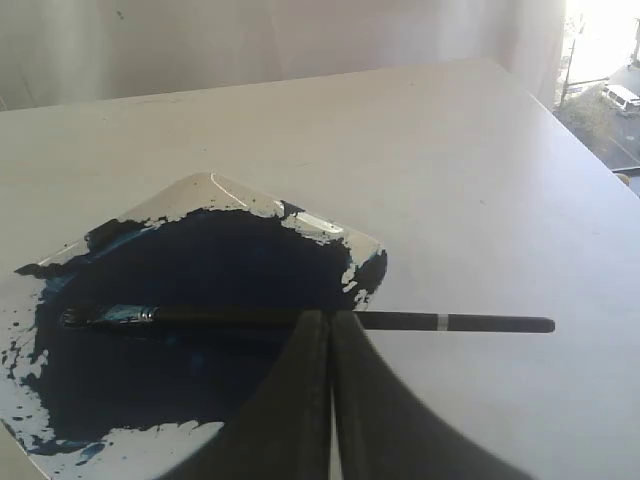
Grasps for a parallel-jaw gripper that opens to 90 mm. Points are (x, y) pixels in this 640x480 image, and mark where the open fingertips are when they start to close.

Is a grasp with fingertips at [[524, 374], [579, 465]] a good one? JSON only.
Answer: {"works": false, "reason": "misses"}

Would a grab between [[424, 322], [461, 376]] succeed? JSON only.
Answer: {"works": true}

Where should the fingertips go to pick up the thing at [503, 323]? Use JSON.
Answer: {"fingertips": [[496, 308], [538, 376]]}

